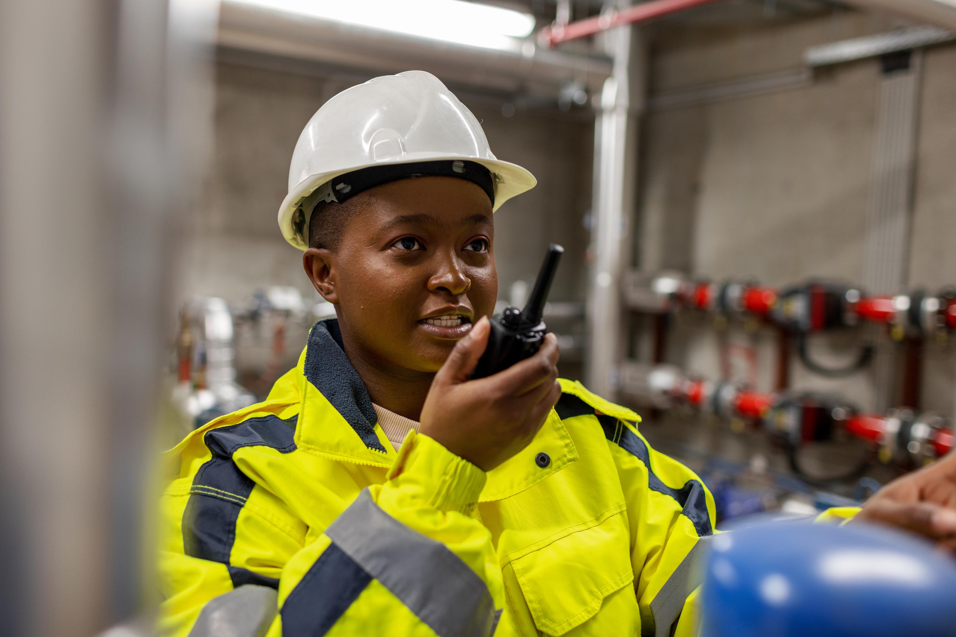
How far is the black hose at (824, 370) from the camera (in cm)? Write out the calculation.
Opposite edges: (796, 345), (871, 358)
True span ≈ 35.1 cm
Span in the image = √((871 - 796)² + (358 - 345)²) = 76 px
Focal length ≈ 690 px
Depth = focal length × true span / span in the image = 690 × 35.1 / 76 = 318.7 cm
